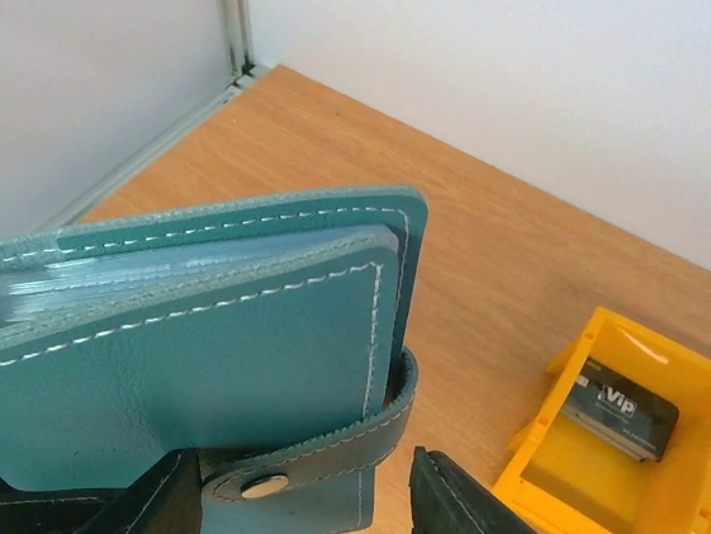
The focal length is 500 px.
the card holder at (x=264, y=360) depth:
8 centimeters
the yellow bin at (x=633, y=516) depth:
40 centimeters
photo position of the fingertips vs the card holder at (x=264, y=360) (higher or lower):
lower
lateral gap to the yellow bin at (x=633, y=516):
27 centimeters right
